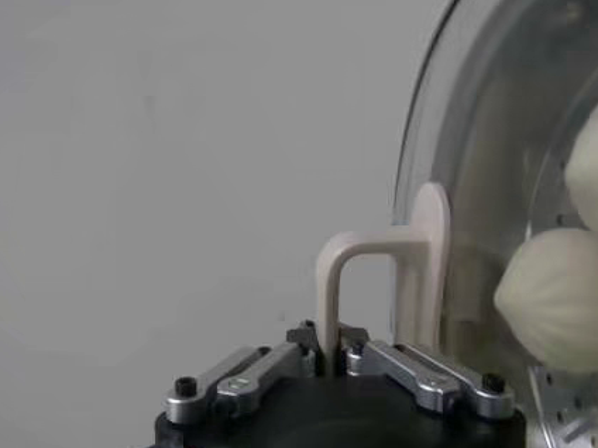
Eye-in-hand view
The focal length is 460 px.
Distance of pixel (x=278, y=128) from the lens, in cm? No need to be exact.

roughly 47 cm

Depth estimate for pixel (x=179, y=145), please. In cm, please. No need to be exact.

roughly 47 cm

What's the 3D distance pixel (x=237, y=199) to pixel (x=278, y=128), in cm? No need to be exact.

roughly 8 cm

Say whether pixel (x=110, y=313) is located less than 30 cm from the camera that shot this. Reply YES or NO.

NO

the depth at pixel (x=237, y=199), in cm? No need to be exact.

roughly 48 cm

